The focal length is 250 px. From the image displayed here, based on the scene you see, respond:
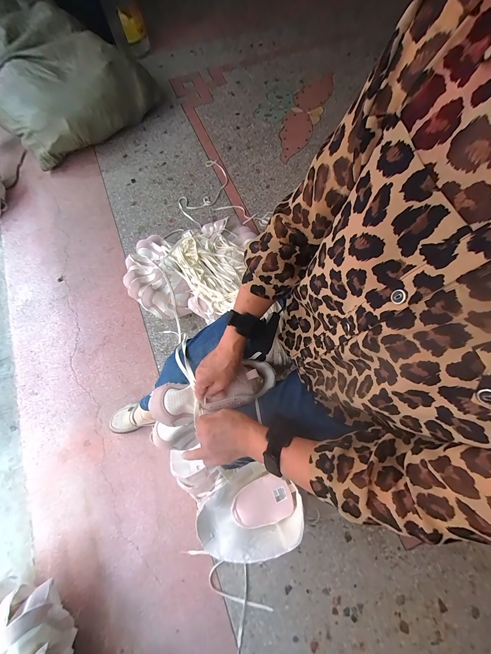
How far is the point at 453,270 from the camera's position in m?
0.173

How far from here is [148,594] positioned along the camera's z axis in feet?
2.445

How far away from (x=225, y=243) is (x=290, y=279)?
0.657 metres

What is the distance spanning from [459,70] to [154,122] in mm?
2088

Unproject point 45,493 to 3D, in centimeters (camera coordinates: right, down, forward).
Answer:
(-69.8, 58.1, 85.9)

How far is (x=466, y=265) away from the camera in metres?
0.166

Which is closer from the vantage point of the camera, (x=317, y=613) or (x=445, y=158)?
(x=445, y=158)

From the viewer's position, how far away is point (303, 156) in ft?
4.658

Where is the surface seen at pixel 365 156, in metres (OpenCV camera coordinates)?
(0.109, -0.155, 0.224)

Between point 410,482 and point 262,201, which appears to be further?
point 262,201

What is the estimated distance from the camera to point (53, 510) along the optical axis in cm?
83.4

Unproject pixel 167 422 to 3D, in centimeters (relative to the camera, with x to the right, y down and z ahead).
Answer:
(-14.4, 17.7, 45.5)

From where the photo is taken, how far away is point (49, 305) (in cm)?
115.6

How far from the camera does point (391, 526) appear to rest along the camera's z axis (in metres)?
0.247

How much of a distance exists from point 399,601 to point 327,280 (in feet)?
3.351

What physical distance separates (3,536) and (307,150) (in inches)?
87.49

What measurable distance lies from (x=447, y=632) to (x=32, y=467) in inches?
55.21

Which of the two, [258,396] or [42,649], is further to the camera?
[42,649]

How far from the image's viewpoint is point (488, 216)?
155mm

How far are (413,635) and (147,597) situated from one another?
0.770 metres

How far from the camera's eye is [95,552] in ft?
2.624

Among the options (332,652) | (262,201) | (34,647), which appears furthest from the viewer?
(262,201)

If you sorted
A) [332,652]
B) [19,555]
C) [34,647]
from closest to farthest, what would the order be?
[34,647] < [332,652] < [19,555]
